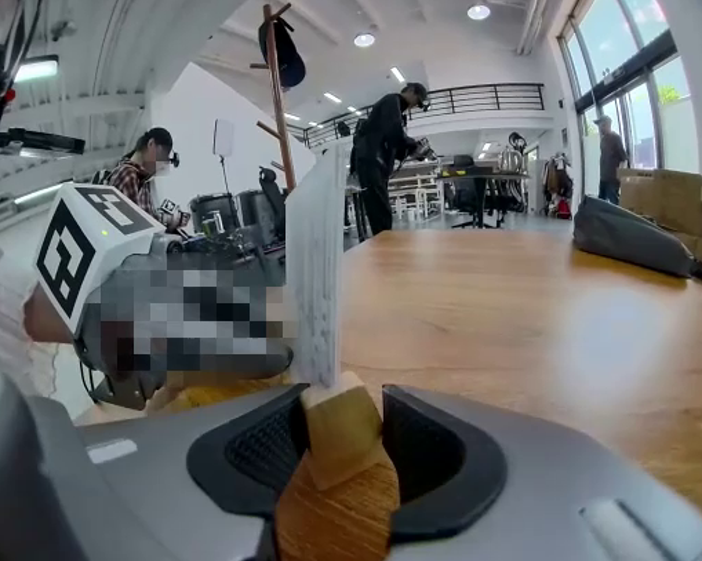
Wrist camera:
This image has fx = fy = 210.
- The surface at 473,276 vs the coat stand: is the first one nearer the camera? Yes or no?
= Yes
